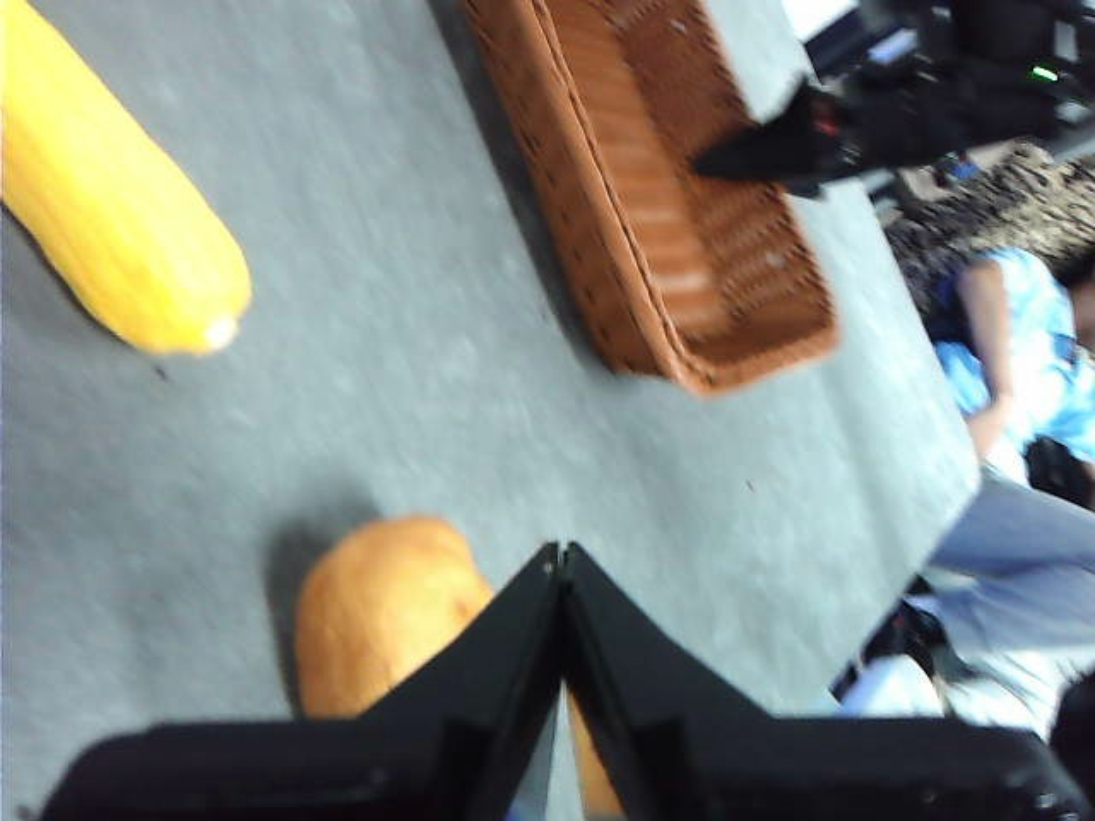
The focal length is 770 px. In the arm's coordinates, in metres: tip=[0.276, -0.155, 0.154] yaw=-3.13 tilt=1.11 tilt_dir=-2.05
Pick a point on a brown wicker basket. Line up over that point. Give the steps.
Brown wicker basket: pixel (697, 283)
Spot straight below the gripper: (211, 700)
Gap right in the image ≈ 0.244 m
Gap up in the image ≈ 0.290 m
Image right, in the arm's axes = (cos(yaw), sin(yaw)) = (cos(-3.13), sin(-3.13)) = (-1.000, -0.012)
Image up, in the arm's axes = (-sin(yaw), cos(yaw)) = (0.012, -1.000)
Move = gap right · image right + gap up · image up = 0.244 · (-1.000, -0.012) + 0.290 · (0.012, -1.000) = (-0.241, -0.293) m
New position = tip + move = (0.276, -0.155) + (-0.241, -0.293) = (0.035, -0.448) m
Length of the move = √((-0.241)² + (-0.293)²) = 0.379 m
Lined up before moving (within 0.02 m)? 0.379 ≥ 0.02, so no
